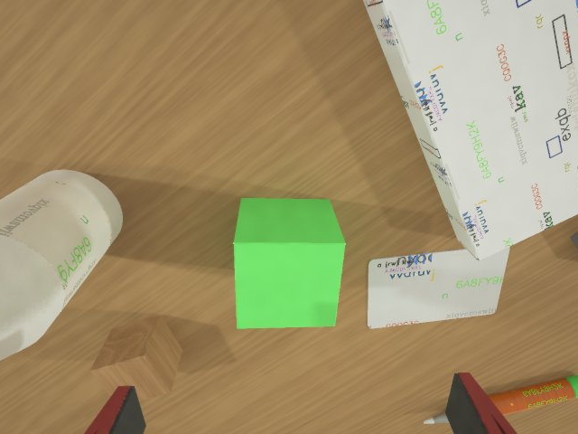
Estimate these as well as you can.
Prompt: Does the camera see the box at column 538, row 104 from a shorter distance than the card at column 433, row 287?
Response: yes

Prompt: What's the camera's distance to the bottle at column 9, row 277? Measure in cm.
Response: 11.7 cm

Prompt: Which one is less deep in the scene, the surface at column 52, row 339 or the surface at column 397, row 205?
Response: the surface at column 397, row 205

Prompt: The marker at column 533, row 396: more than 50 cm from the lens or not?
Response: no

